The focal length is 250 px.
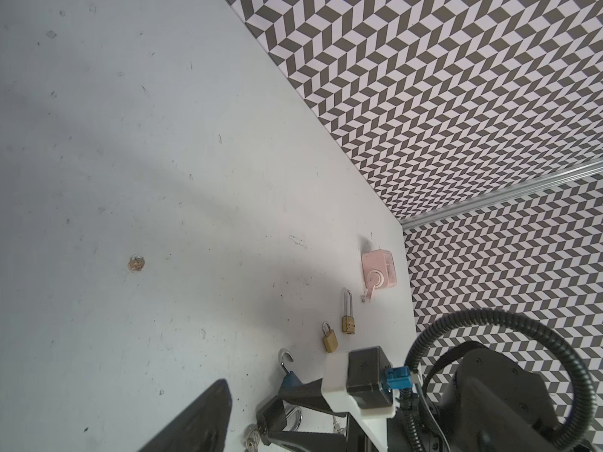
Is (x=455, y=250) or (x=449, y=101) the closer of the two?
(x=449, y=101)

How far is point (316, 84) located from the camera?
51.9 centimetres

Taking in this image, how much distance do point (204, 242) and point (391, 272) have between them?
393 mm

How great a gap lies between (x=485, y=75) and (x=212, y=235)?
57.1cm

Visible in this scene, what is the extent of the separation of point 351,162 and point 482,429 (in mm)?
676

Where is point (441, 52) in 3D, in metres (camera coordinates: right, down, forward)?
(0.257, -0.295, 0.447)

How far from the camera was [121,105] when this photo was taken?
25.0cm

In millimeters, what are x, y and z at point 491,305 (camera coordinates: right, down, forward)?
(593, 228, 690)

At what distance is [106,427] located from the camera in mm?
175

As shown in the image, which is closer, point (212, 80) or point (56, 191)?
point (56, 191)

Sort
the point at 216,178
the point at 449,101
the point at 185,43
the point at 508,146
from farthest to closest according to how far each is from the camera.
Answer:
1. the point at 508,146
2. the point at 449,101
3. the point at 185,43
4. the point at 216,178

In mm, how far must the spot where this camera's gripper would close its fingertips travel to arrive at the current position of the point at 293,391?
201

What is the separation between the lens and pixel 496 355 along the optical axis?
160 mm

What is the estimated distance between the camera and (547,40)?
40.8 centimetres

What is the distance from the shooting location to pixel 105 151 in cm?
22.8

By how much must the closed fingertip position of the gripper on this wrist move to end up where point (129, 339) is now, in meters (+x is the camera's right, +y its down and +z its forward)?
(-0.136, 0.019, 0.111)

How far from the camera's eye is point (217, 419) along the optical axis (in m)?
0.08

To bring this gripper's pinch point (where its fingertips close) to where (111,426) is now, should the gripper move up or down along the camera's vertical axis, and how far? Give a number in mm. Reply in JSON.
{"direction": "down", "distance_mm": 63}

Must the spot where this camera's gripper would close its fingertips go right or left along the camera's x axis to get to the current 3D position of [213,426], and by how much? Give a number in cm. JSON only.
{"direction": "left", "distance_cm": 4.1}

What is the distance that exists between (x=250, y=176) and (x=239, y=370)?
215 mm

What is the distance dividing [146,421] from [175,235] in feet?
0.44

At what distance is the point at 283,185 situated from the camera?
399 millimetres

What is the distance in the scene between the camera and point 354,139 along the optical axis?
0.63 metres

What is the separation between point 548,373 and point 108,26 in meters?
1.02

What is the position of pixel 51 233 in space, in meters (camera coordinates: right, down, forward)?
(-0.154, 0.006, 0.190)

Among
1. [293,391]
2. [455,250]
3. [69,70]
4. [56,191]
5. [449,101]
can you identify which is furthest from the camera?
[455,250]

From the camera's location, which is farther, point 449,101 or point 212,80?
point 449,101
